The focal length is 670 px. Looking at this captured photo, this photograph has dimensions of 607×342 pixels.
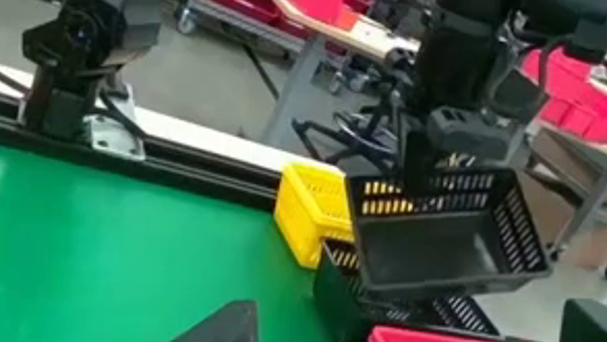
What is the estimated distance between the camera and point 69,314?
439 mm

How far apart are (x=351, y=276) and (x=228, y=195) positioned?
17.9cm

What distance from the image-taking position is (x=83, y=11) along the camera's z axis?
571 millimetres

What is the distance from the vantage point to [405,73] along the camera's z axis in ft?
1.817

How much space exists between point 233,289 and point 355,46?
76.04 inches

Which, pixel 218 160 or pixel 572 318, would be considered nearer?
pixel 572 318

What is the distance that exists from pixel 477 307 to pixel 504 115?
17.9 centimetres

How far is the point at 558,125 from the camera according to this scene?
2.841 metres

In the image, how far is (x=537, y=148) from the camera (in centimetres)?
375.4

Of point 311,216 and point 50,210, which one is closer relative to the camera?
point 50,210

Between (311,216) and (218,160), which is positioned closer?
(311,216)

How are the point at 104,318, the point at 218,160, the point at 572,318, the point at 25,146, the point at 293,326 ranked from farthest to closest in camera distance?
the point at 218,160, the point at 25,146, the point at 293,326, the point at 104,318, the point at 572,318

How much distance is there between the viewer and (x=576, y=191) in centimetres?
352.3

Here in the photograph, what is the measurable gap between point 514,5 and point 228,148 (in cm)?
39.0

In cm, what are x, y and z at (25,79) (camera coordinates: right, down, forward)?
(-27.8, -9.1, 69.9)

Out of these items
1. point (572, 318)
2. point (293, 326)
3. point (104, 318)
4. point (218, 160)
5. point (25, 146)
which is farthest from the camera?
point (218, 160)

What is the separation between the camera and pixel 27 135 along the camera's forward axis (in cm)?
59.4

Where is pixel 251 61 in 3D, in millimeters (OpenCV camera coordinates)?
(-306, -662, 4156)

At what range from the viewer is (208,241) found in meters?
0.596

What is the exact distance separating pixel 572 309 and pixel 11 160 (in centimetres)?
55.5

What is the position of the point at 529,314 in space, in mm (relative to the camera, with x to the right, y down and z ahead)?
(958, 605, 2755)

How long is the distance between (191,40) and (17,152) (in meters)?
3.593

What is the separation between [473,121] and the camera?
470mm
